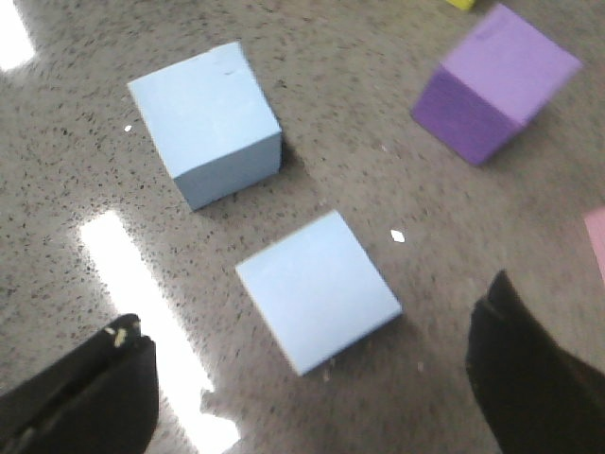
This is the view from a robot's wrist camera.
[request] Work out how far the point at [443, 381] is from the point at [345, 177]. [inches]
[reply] Estimated: 5.3 in.
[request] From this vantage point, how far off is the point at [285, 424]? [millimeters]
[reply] The camera is 257 mm from the point at [285, 424].
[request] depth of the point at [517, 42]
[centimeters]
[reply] Around 26.2 cm.
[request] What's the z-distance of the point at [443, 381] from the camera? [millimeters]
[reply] About 268 mm from the camera.
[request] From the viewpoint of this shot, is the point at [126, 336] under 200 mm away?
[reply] Yep.
